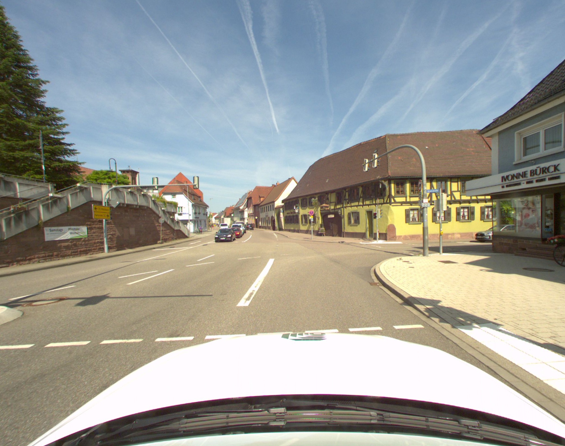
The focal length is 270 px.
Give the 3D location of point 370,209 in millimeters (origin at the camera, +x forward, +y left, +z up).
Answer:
(29308, -9944, 1528)

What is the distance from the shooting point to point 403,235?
26.1 metres

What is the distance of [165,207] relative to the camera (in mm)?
40187

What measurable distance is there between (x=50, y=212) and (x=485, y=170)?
25086 mm

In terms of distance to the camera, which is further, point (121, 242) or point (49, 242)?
point (121, 242)

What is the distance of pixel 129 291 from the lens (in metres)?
7.27

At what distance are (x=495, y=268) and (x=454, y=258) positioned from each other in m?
2.77

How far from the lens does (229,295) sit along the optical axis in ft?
21.6

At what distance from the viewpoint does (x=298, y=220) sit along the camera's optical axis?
146ft

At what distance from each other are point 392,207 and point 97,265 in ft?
79.5

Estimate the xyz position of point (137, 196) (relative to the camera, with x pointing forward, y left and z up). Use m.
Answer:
(26.61, 13.62, 2.48)

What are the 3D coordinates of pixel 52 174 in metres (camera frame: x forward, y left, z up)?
(24.54, 19.54, 4.06)

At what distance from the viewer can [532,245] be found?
431 inches

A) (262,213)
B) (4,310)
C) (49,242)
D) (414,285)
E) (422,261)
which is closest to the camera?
(4,310)

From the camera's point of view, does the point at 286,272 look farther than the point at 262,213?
No

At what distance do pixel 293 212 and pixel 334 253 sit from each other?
3175cm

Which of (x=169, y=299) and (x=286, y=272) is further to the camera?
(x=286, y=272)

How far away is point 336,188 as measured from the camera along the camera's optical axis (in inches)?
1371

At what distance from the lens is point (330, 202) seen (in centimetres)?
3569

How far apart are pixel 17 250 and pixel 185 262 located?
912 cm

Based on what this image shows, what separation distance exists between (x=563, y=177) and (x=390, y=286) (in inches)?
312

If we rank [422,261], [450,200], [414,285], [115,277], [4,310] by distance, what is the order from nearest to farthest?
[4,310] < [414,285] < [115,277] < [422,261] < [450,200]

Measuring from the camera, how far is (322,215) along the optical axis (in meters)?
37.7
